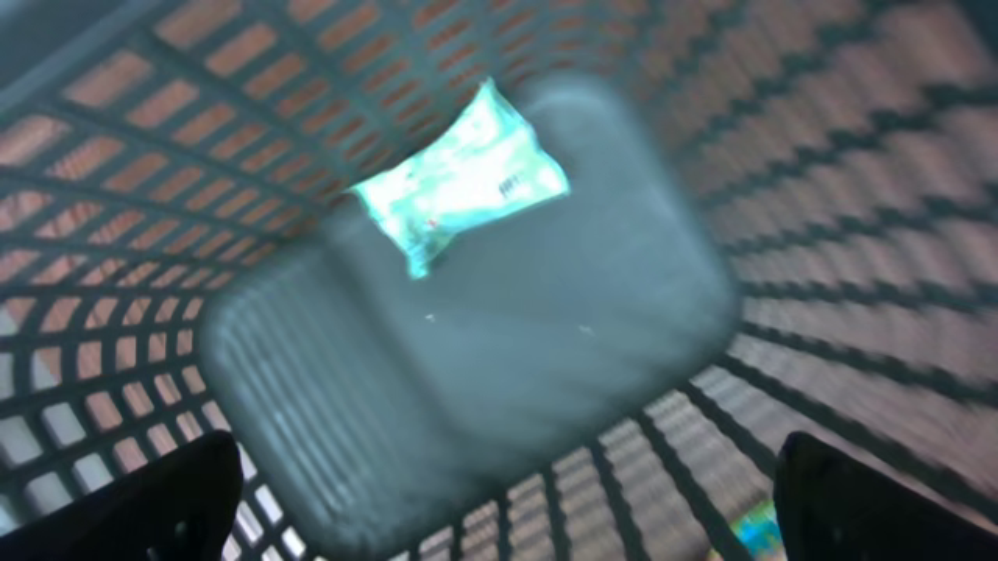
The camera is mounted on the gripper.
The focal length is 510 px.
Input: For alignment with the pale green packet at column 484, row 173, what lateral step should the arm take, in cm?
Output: 1.0 centimeters left
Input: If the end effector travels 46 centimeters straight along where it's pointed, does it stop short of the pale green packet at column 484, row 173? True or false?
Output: False
